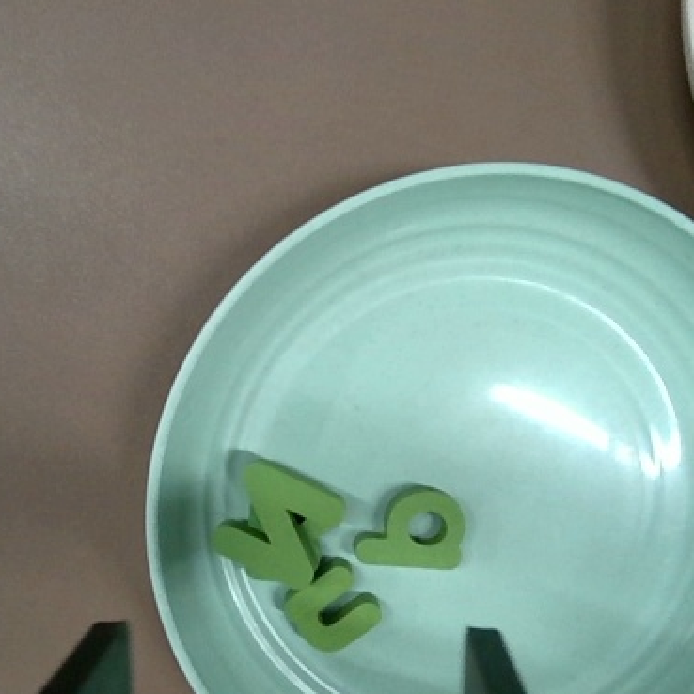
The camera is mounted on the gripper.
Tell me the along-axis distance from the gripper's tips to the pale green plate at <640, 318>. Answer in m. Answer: Around 0.064m.
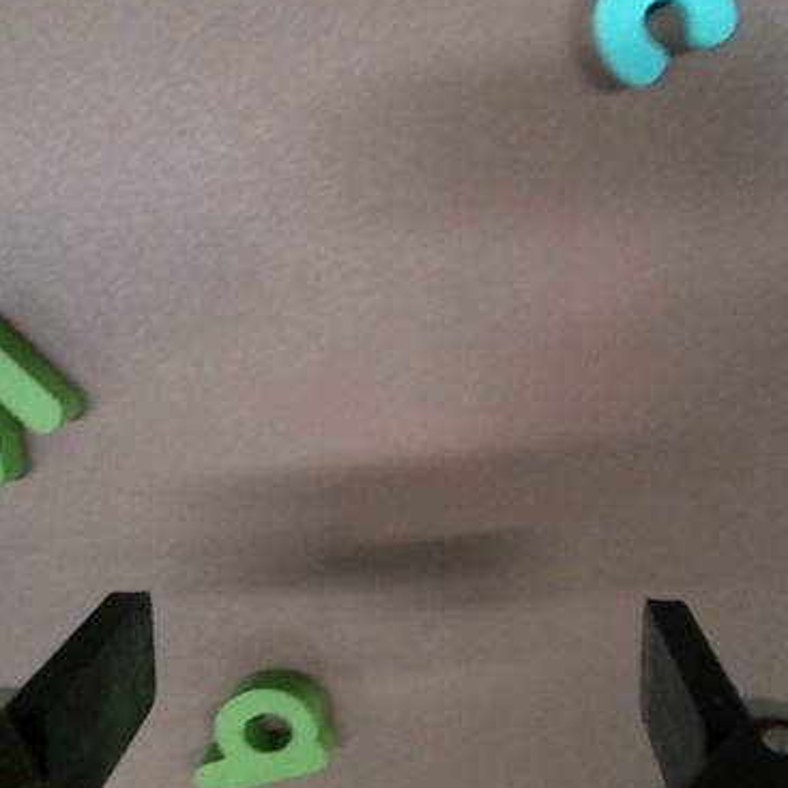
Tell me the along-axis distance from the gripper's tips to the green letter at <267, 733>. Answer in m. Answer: Around 0.029m.
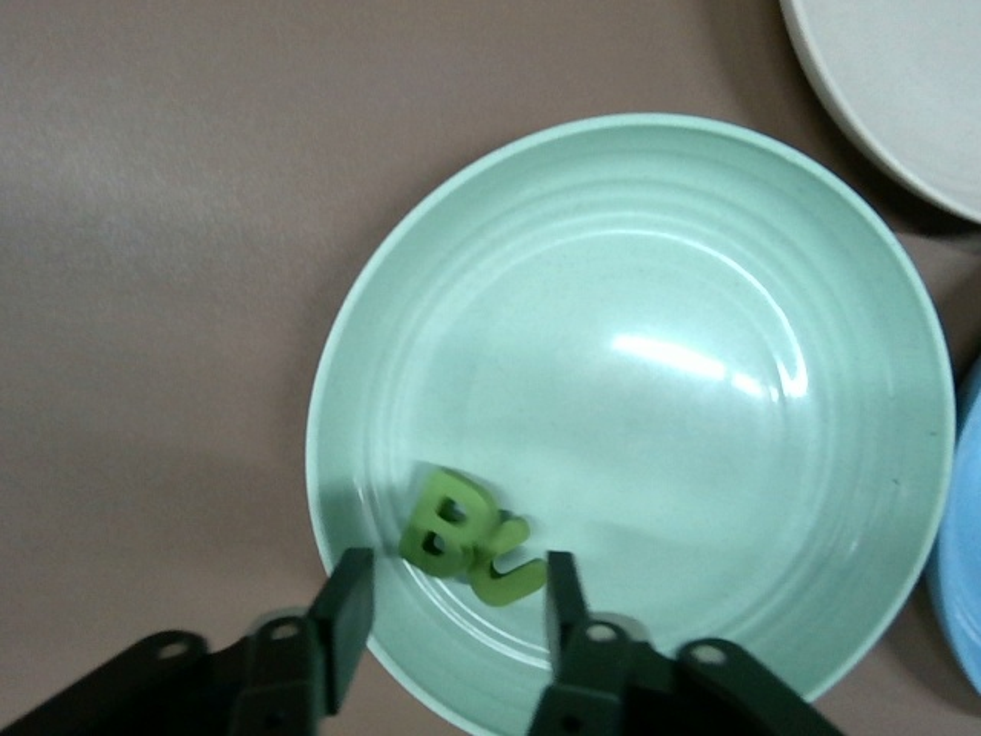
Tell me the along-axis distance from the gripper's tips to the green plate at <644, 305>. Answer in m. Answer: Around 0.037m.
